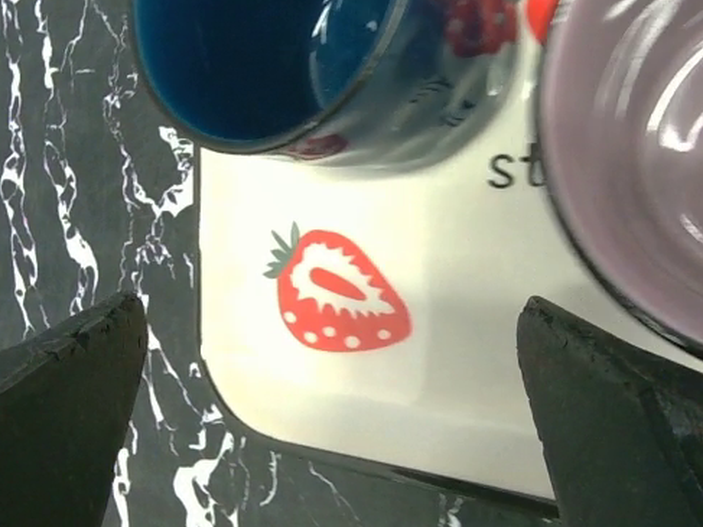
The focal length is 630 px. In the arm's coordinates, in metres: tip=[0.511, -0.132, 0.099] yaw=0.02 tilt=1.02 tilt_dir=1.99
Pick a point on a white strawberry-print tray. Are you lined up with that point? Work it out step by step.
White strawberry-print tray: at (374, 273)
Where the gripper would land if it went straight down: (450, 292)
Error right in the picture ≈ -0.030 m
Error up in the picture ≈ 0.006 m
Picture right, in the arm's axes = (cos(yaw), sin(yaw)) = (cos(0.02), sin(0.02)) = (1.000, 0.020)
Picture up, in the arm's axes = (-sin(yaw), cos(yaw)) = (-0.020, 1.000)
Move = error right * picture right + error up * picture up = -0.030 * (1.000, 0.020) + 0.006 * (-0.020, 1.000) = (-0.030, 0.005) m
Goal = tip + move = (0.511, -0.132) + (-0.030, 0.005) = (0.481, -0.127) m
Distance to move = sqrt((-0.030)^2 + 0.005^2) = 0.030 m
Lined up (within 0.02 m)? 0.030 >= 0.02, so no
